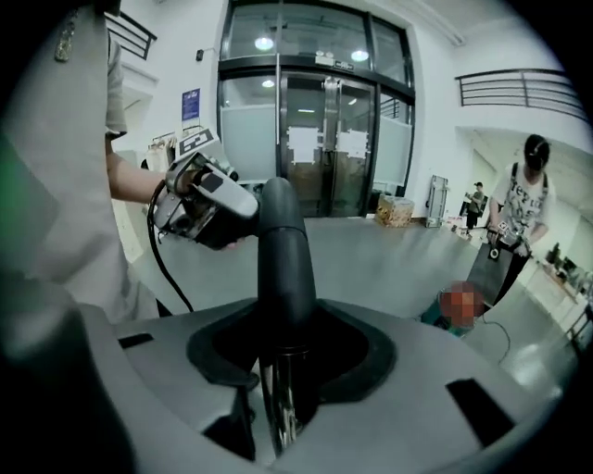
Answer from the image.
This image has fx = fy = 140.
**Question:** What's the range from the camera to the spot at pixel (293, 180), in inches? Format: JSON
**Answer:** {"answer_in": 91.0}

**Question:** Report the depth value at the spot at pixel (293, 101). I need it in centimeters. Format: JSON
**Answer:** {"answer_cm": 171.4}

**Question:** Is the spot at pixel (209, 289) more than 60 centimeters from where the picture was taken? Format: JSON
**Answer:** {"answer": true}

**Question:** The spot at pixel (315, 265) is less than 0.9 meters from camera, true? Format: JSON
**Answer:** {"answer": false}

